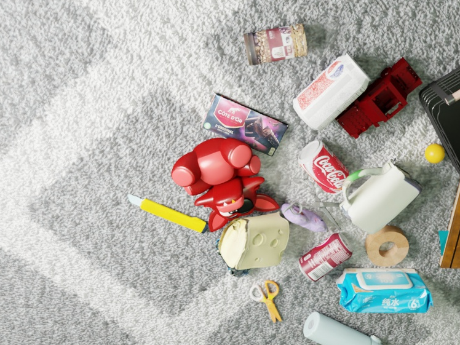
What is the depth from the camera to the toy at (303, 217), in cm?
117.2
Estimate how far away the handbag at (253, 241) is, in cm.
114.9
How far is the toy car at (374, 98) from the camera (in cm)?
106.3
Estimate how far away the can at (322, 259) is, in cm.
123.1
